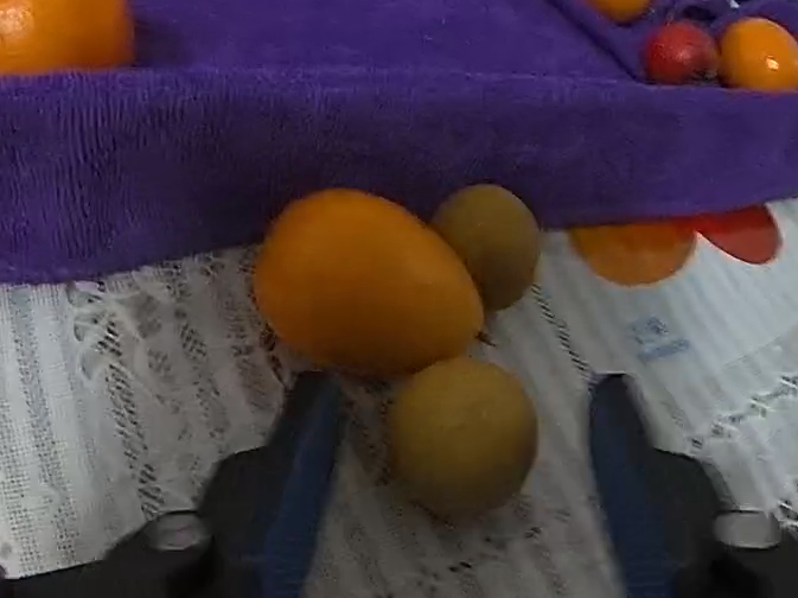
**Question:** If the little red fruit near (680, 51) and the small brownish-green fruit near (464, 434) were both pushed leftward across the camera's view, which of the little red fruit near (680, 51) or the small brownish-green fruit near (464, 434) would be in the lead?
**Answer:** The small brownish-green fruit

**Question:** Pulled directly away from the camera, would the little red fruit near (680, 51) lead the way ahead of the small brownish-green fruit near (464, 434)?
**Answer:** Yes

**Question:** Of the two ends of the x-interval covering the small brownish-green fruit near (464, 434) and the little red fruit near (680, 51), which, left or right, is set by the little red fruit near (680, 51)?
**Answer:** Right

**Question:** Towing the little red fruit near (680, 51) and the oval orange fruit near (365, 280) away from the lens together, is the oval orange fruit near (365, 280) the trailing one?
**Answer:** Yes

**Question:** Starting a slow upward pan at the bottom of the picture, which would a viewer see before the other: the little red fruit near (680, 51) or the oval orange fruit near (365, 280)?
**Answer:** The oval orange fruit

